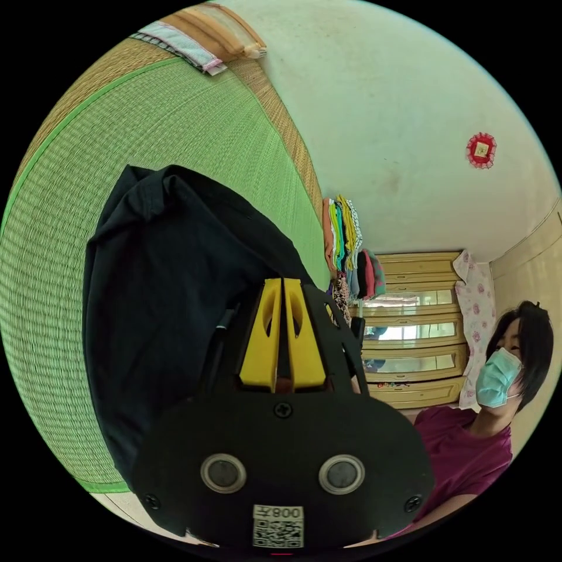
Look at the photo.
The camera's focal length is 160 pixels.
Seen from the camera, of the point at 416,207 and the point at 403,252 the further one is the point at 403,252.
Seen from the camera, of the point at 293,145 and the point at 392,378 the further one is the point at 392,378.
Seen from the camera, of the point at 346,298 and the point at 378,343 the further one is the point at 378,343.
